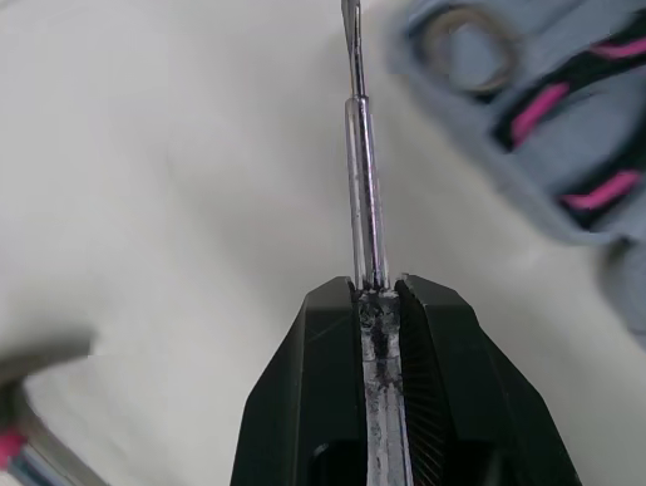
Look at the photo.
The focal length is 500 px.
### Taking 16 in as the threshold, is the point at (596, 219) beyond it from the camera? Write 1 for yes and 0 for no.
0

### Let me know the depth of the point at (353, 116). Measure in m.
0.108 m

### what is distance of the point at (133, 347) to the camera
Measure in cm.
18.6 cm

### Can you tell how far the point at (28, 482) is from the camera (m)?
0.165 m

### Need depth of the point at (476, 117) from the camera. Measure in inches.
7.5 in

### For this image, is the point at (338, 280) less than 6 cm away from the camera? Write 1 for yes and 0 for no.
0

